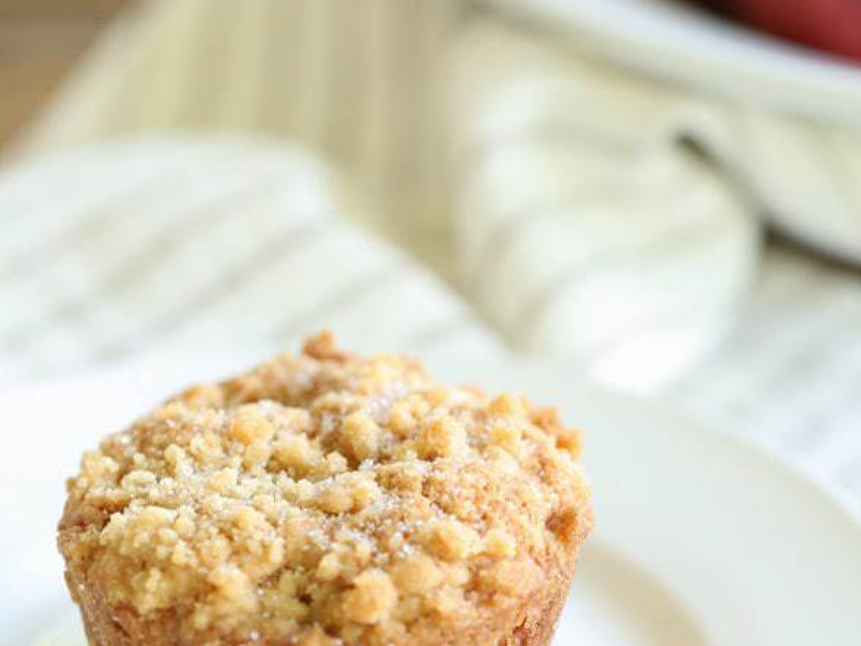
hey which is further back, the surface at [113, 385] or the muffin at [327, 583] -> the surface at [113, 385]
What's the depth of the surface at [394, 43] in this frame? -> 70.3 centimeters
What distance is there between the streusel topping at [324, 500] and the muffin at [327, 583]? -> 1.3 centimeters
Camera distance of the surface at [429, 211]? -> 64.5 centimeters
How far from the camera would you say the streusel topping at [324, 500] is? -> 42.3 centimeters
